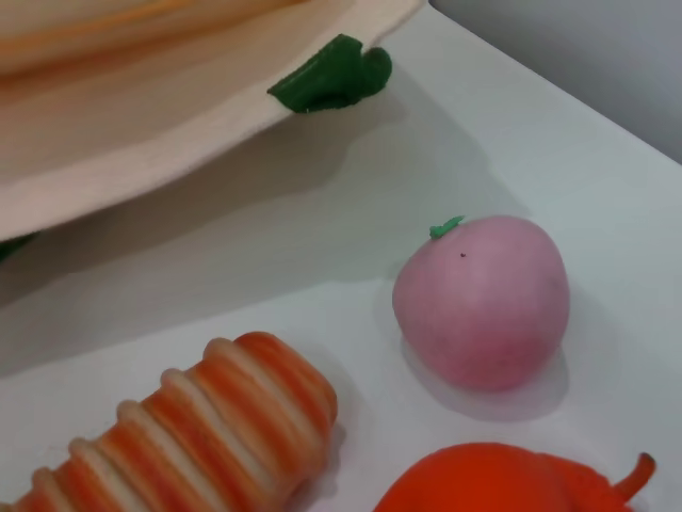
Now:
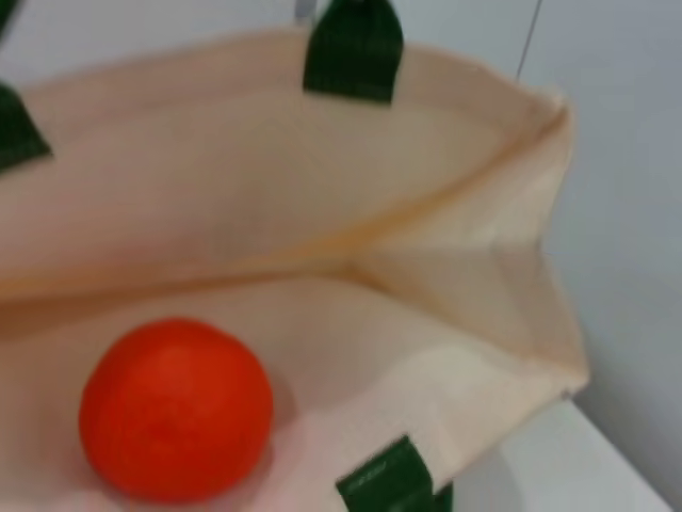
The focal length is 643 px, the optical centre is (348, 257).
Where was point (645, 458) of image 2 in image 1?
[574, 84]
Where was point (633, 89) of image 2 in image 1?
out of view
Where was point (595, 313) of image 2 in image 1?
out of view
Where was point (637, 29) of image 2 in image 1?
out of view
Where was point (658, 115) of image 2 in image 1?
out of view
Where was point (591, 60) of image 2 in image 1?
out of view
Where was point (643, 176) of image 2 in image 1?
out of view
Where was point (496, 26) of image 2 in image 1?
out of view
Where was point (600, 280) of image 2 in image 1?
out of view
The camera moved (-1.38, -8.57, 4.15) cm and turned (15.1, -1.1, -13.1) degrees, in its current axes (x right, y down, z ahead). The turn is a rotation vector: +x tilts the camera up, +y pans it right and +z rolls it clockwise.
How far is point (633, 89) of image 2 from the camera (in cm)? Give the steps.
In image 1: out of view, so can't triangulate
Depth by eye ~ 37.9 cm
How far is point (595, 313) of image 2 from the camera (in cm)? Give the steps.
In image 1: out of view, so can't triangulate
Depth by eye ~ 42.7 cm
